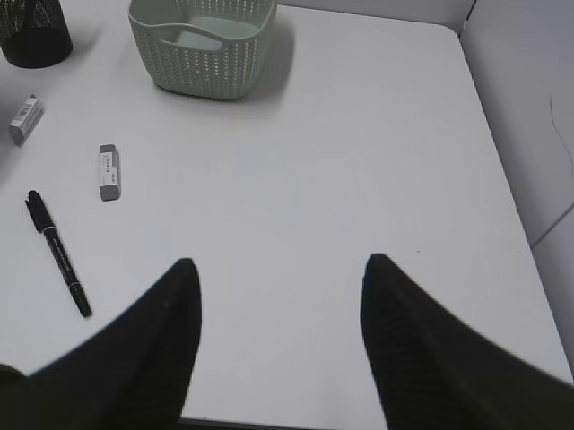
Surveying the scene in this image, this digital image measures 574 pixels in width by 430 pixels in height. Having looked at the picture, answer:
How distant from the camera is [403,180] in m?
0.457

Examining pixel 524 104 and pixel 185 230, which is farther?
pixel 524 104

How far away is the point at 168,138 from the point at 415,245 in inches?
10.71

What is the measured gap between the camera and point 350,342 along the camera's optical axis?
342 mm

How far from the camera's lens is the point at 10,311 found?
1.094 feet

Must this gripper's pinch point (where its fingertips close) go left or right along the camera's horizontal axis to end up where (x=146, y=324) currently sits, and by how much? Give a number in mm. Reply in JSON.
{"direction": "left", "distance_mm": 26}

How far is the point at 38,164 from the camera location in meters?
0.426

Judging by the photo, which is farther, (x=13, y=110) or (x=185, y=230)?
(x=13, y=110)

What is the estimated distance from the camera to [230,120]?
491 mm

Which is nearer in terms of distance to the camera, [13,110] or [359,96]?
[13,110]

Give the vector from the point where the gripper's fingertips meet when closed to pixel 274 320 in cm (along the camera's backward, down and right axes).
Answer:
(-22.6, 7.1, -1.0)

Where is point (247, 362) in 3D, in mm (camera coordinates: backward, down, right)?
(-325, 121, -30)

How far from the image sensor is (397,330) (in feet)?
0.303

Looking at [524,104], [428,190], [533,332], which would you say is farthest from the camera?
[524,104]

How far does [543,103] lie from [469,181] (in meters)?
0.113

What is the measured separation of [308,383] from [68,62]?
0.456 m

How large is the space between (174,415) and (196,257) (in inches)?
11.24

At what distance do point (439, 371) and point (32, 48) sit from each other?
0.568 meters

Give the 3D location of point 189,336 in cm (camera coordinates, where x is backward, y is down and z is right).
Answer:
(-10.6, 3.3, -2.4)

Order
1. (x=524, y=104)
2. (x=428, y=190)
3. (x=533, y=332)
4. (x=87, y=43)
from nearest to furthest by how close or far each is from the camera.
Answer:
(x=533, y=332) → (x=428, y=190) → (x=524, y=104) → (x=87, y=43)

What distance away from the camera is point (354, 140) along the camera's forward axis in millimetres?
489

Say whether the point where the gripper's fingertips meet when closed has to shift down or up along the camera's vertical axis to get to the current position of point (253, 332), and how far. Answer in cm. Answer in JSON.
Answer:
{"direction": "down", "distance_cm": 7.8}

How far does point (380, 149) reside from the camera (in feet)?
1.587

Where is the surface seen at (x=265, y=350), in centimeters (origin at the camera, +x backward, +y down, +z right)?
(-33.2, 11.5, -1.8)

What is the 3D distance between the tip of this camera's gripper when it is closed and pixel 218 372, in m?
0.227

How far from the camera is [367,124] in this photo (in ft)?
1.665

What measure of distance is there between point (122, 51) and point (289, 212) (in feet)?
1.040
